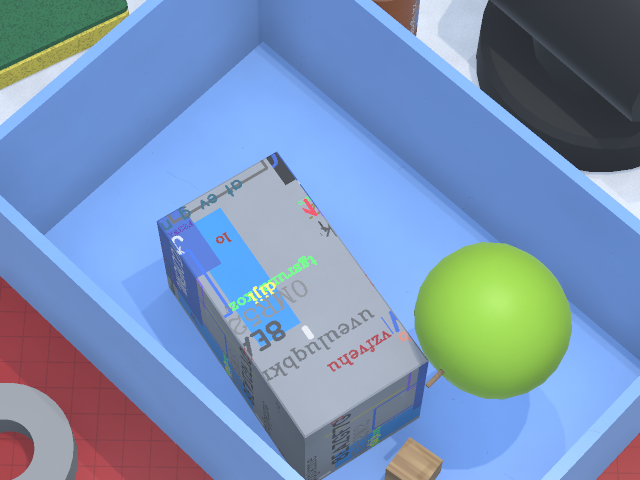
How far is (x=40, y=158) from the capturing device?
88.7 centimetres

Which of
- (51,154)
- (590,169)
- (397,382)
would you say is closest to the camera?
(397,382)

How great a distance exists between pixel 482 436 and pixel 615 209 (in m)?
0.147

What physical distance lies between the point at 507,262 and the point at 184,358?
0.198 m

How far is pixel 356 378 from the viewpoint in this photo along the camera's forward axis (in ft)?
2.727

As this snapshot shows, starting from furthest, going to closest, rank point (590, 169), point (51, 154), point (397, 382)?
point (590, 169)
point (51, 154)
point (397, 382)

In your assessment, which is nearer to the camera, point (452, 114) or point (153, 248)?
point (452, 114)

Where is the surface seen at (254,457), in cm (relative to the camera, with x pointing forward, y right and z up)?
(79.1, -2.9, -9.5)

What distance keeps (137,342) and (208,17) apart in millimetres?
202

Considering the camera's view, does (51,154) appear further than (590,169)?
No

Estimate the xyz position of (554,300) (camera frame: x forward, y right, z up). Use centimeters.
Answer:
(80.6, 10.4, -2.7)

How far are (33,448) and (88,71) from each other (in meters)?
0.192

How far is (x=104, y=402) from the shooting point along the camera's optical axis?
91.6 cm

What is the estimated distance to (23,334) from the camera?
0.931m

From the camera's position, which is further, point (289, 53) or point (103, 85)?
point (289, 53)

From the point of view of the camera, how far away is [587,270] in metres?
0.894

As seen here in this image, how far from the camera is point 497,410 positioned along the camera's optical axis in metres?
0.912

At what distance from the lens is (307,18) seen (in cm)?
93.2

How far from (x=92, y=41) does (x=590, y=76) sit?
278 mm

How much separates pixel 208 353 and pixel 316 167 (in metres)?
0.119

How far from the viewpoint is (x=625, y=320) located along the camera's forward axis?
2.958 ft

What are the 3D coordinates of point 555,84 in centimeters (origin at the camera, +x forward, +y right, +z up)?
(95.3, 12.4, 8.2)

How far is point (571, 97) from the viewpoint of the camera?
0.950m
